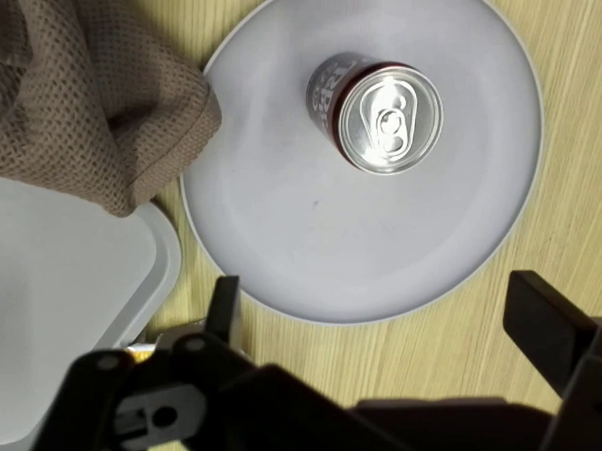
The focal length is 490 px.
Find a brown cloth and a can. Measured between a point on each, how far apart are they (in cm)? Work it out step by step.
Brown cloth: at (76, 110), depth ~ 24.9 cm
Can: at (373, 102), depth ~ 24.4 cm
Difference in the image plane ~ 14.9 cm
Depth difference = 24.9 - 24.4 = 0.5 cm
Total distance = sqrt(difference in the image plane**2 + depth difference**2) = sqrt(14.9**2 + 0.5**2) = 14.9 cm
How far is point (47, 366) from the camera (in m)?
0.409
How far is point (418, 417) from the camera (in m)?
0.090
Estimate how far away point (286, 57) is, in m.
0.327
